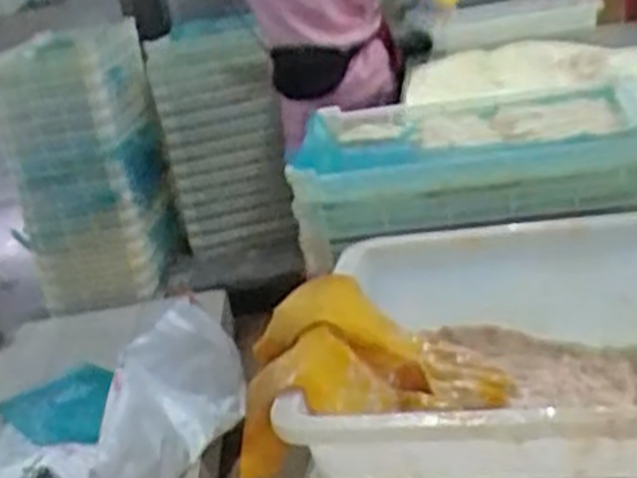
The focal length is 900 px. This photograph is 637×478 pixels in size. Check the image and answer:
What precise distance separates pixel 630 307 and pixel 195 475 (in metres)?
1.346

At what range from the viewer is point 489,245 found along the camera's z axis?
963mm

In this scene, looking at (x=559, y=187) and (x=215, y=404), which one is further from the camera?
(x=215, y=404)

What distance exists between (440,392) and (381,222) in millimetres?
556

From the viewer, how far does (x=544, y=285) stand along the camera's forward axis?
972 millimetres

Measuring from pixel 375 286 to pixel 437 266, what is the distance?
10.0 centimetres

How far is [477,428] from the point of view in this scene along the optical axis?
67.5 cm

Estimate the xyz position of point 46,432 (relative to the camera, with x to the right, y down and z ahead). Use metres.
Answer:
(-0.734, 0.523, 2.451)

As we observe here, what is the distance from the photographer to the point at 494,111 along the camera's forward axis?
5.637 ft

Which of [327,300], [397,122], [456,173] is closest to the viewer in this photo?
[327,300]

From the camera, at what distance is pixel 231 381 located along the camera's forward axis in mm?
2328

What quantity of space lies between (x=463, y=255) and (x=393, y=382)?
16.1cm

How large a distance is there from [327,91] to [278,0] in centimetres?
56.6

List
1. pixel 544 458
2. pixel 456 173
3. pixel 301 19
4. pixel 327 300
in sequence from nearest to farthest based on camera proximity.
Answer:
pixel 544 458
pixel 327 300
pixel 456 173
pixel 301 19

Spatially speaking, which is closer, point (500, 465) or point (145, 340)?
point (500, 465)

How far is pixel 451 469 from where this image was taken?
28.02 inches

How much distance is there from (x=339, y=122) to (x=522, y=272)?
2.793 ft

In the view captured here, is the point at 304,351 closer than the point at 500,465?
No

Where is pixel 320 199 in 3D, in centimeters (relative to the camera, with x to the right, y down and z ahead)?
(0.3, -6.7, 151.2)

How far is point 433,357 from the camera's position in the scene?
934 mm

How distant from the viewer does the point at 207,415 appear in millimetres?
2383

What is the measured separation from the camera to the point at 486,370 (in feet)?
3.069

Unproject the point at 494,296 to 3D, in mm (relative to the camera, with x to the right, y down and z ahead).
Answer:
(194, 63, 992)
